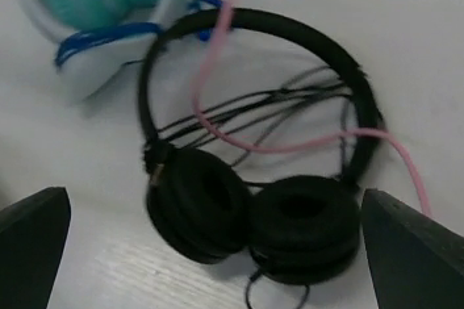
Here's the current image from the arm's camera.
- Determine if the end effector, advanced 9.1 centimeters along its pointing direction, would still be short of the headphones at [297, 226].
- No.
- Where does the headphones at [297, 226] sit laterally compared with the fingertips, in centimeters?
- Should be 4.1 centimeters right.
